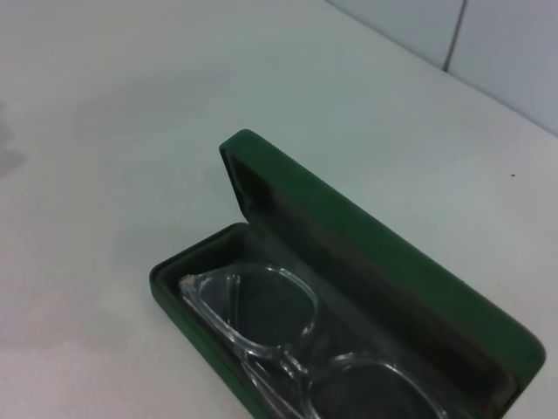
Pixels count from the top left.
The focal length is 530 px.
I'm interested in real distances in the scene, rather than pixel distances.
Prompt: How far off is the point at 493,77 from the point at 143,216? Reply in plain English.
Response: Straight line: 29.6 cm.

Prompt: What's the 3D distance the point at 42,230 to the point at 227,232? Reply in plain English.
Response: It's about 11.0 cm.

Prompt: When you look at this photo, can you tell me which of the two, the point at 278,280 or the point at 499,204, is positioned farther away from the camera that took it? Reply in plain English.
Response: The point at 499,204 sits farther back.

